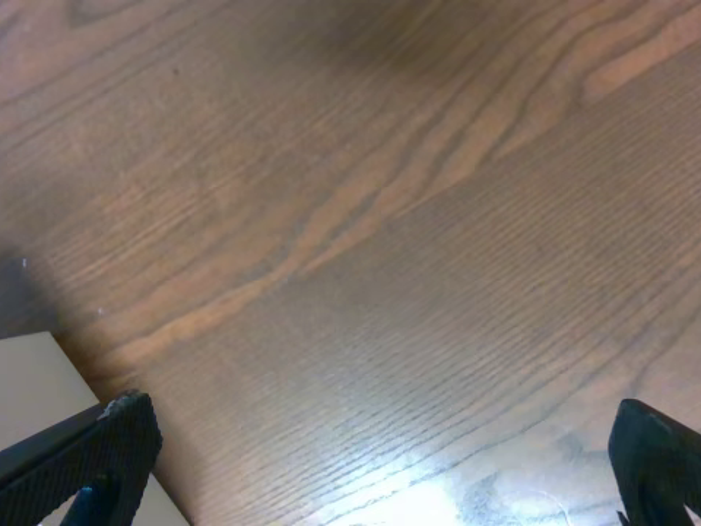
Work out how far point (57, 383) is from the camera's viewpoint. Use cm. 34.0 cm
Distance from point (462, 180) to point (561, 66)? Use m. 0.100 m
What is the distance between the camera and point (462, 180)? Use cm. 31.7 cm
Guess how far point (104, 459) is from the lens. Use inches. 3.3 in
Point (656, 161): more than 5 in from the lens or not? Yes
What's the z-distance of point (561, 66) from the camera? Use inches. 12.1 in
